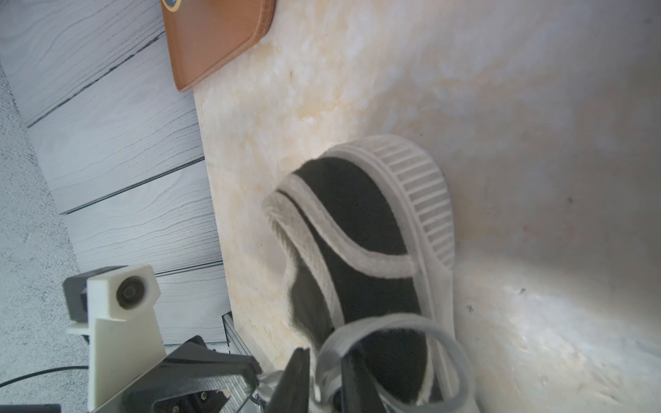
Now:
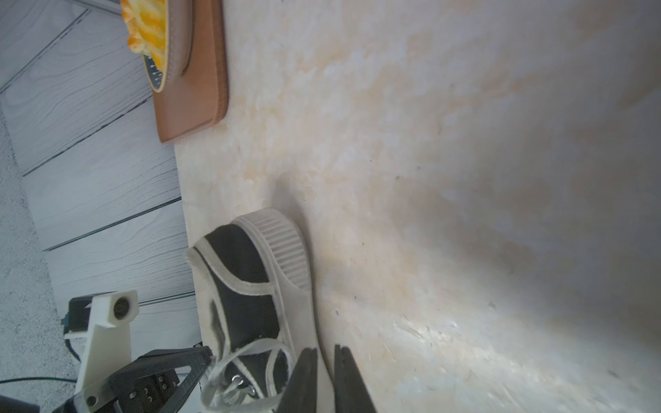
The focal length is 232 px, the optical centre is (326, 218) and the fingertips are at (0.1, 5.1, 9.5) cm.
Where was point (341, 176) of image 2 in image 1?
[529, 77]
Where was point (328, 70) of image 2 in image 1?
out of view
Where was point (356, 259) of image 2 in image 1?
[540, 228]
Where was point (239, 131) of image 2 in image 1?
[293, 47]
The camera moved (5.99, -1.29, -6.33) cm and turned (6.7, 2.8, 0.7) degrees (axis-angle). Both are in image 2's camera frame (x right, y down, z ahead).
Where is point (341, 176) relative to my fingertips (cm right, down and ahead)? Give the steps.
Match in image 1: (529, 77)
Lens distortion: small
Corrected for the turn = (529, 77) rotated by (-6.7, -2.8, -0.7) degrees = (497, 114)
Shift in x = 497 - 341 = 156 px
Pixels from centre = 497 - 326 = 171 px
Depth = (focal length * move right - pixels from centre * move ahead) / shift = (232 * 5.99 - 171 * (-6.33)) / 156 = (1389.68 - (-1082.43)) / 156 = 2472.11 / 156 = 15.8 cm
Right of the camera ~ 1.1 cm
Down from the camera ~ -2.7 cm
Offset = (right, down, depth) - fingertips = (1.1, -2.7, 15.8) - (0.1, 5.1, 9.5) = (1.0, -7.8, 6.3) cm
Would closing now pinch that exact spot? no
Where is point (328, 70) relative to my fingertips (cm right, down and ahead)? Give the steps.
Match in image 1: out of view, so can't triangulate
Estimated depth ~ 15.2 cm
Right of the camera ~ 0.2 cm
Down from the camera ~ -9.1 cm
Offset = (right, down, depth) - fingertips = (0.2, -9.1, 15.2) - (0.1, 5.1, 9.5) = (0.1, -14.2, 5.7) cm
Would closing now pinch that exact spot? no
